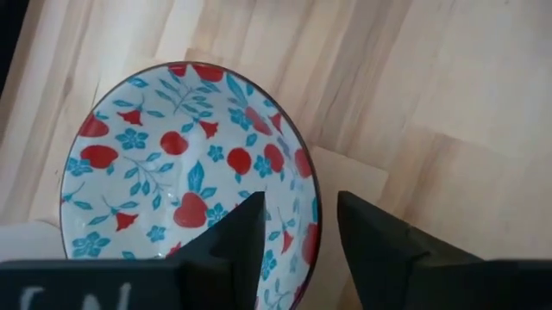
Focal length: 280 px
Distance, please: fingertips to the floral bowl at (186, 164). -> ~2.9 in
